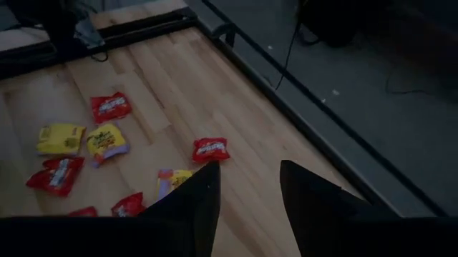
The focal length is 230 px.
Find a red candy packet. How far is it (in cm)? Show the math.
Location: (111, 107)
Opposite edges: (92, 111), (128, 102)
Apparent span = sqrt((128 - 92)^2 + (111 - 102)^2) = 37 px
Actual span: about 7.8 cm
Distance = focal length * actual span / apparent span = 230 * 7.8 / 37 = 48.5 cm
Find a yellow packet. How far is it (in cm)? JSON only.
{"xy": [59, 138], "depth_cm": 45.3}
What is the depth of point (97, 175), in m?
0.440
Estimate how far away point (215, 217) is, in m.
0.088
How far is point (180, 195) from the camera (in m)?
0.070
